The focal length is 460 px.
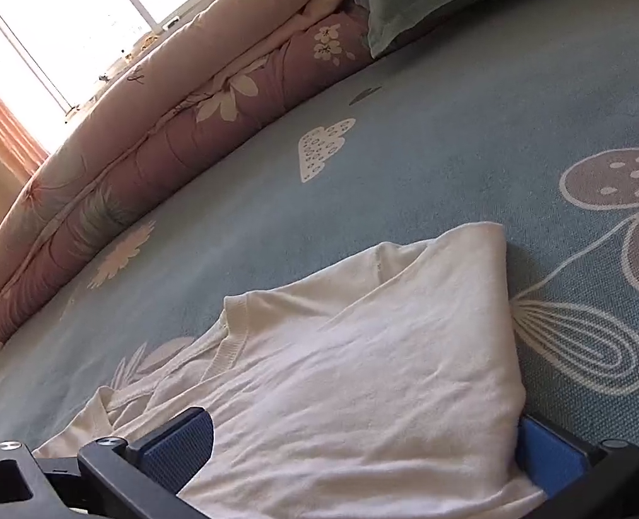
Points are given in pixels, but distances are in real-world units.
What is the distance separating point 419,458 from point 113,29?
2.702 m

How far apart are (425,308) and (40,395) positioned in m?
0.519

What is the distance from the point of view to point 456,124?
34.1 centimetres

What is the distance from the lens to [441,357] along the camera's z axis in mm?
172

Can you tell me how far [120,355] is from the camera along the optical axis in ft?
1.358

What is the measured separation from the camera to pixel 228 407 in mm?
232

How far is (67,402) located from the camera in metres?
0.435

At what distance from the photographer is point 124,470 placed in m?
0.079

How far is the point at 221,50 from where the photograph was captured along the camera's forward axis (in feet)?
2.338

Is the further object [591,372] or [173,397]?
[173,397]

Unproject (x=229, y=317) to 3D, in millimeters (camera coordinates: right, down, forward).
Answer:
(-59, 37, 304)

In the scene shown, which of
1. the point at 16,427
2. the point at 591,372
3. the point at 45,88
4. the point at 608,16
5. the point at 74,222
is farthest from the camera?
the point at 45,88

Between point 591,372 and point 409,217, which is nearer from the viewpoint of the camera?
point 591,372

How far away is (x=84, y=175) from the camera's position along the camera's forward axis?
80.6 cm

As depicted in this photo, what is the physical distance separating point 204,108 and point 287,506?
0.716 meters

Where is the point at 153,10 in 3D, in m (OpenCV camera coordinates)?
(-0.901, -1.333, 2.144)

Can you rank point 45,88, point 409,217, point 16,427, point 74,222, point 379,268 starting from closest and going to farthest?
point 379,268 → point 409,217 → point 16,427 → point 74,222 → point 45,88

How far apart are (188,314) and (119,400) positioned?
9.1cm

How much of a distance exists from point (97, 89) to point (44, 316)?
1943 mm

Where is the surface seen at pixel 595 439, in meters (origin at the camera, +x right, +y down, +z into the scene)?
(0.087, 0.056, 0.122)

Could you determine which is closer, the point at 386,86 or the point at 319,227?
the point at 319,227

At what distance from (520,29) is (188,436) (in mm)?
489

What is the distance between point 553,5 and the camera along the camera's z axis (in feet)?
1.406
